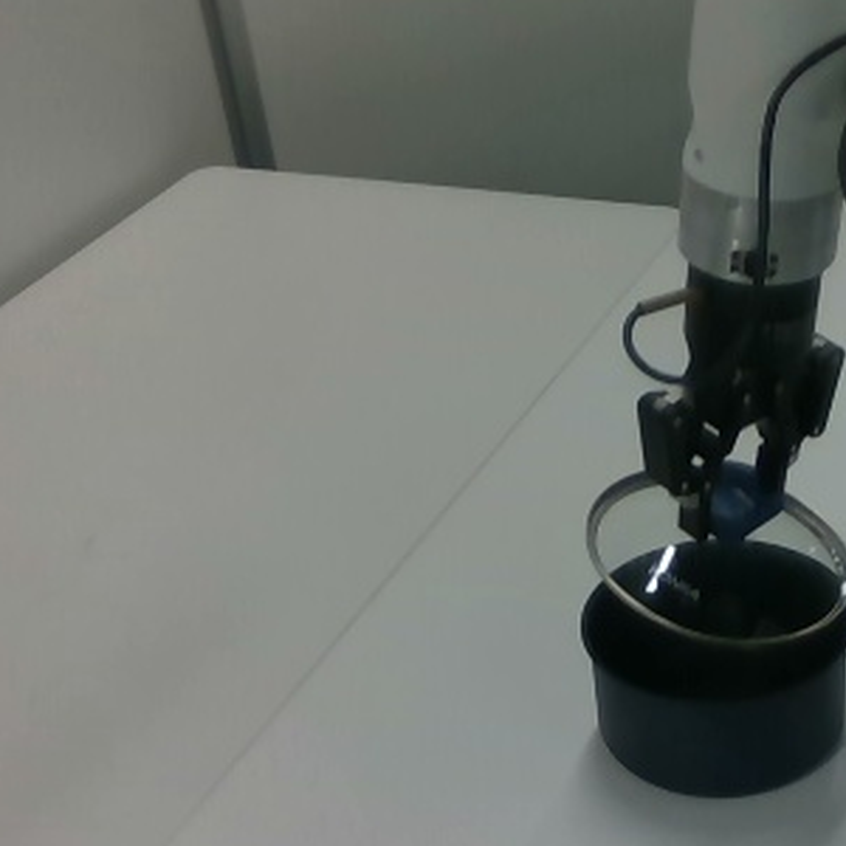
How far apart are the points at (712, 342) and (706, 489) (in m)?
0.10
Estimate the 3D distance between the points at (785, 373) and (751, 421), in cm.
3.4
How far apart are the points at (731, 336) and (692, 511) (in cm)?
12.1
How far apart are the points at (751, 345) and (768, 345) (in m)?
0.009
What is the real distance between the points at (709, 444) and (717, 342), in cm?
6.9
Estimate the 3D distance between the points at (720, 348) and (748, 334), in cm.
1.9
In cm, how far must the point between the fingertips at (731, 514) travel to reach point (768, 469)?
3.5
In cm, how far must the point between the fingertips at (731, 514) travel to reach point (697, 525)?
3.6
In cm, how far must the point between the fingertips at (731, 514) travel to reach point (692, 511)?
4.5
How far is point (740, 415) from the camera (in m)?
0.97
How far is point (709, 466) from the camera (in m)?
0.99
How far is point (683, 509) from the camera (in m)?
1.01
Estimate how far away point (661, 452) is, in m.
0.97
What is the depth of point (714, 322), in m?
0.93
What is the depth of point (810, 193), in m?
0.88
